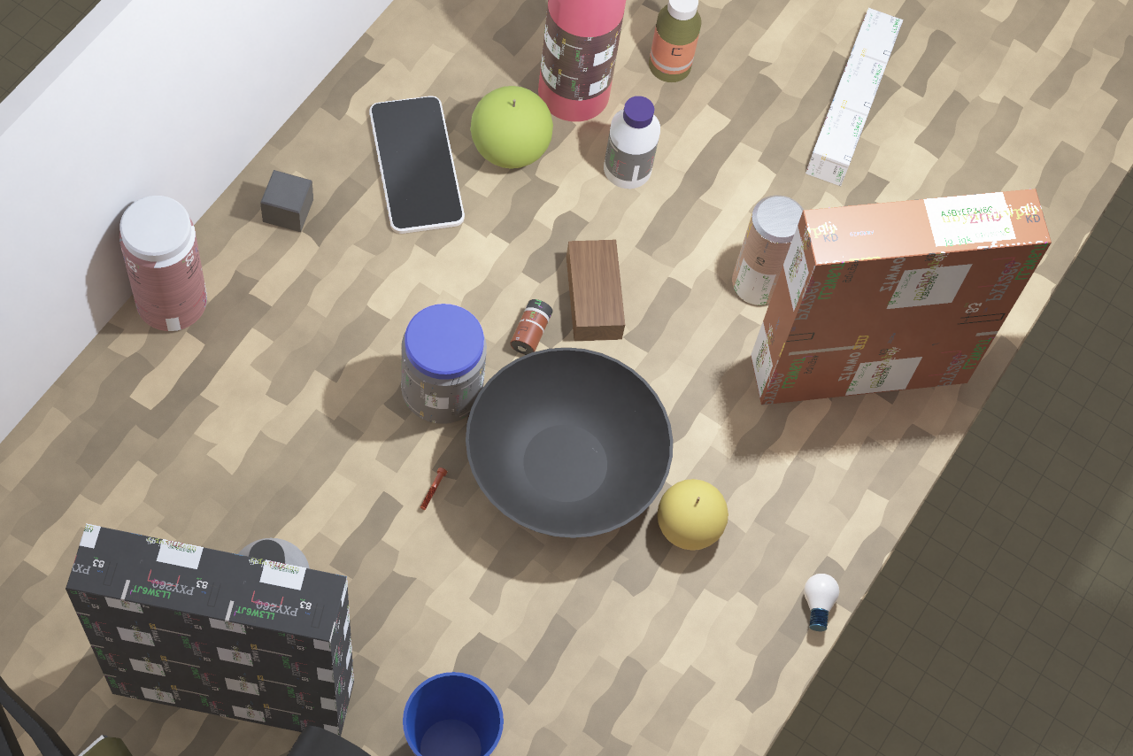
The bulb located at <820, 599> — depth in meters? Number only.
1.82

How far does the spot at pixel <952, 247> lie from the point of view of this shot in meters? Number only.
1.70

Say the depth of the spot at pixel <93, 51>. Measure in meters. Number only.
1.60

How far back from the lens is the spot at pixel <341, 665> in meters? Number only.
1.63

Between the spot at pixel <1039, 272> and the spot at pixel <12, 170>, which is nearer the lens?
spot at pixel <12, 170>

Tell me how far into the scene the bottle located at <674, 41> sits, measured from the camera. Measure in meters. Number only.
2.03

